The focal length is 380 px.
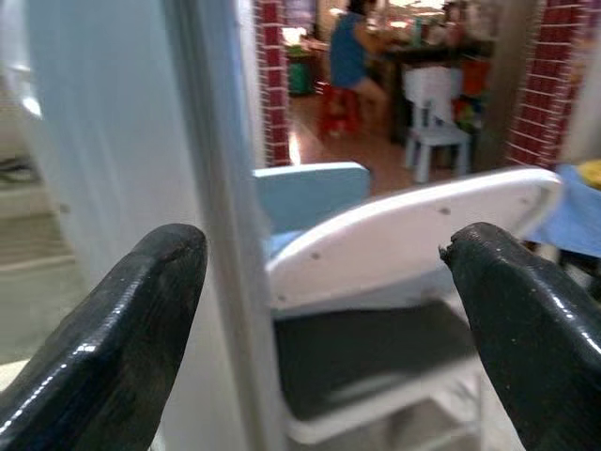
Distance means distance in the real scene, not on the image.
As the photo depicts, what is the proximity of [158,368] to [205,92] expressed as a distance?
0.19 m

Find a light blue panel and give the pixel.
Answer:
[305,193]

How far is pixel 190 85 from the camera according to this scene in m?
0.22

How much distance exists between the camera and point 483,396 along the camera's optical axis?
30.01 inches

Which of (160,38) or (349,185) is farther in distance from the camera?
(349,185)

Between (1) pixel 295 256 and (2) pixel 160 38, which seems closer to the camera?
(2) pixel 160 38

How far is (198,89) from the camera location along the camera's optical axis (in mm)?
221

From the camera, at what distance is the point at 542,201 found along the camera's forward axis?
19.84 inches

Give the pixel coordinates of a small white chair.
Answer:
(439, 116)

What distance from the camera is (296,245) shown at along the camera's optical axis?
0.36 m

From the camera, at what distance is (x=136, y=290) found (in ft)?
0.22

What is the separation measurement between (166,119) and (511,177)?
1.240 ft

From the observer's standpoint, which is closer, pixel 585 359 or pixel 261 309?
pixel 585 359

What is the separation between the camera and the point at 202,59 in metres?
0.22

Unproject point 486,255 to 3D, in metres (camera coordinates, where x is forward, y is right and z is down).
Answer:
(0.083, 0.041, 0.008)

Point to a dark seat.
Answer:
(380,349)

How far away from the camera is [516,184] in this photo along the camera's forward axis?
43.0cm

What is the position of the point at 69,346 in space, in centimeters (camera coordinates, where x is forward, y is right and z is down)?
(5.7, -3.5, 1.9)

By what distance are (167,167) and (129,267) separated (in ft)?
0.58

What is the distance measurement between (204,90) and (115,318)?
0.19 metres
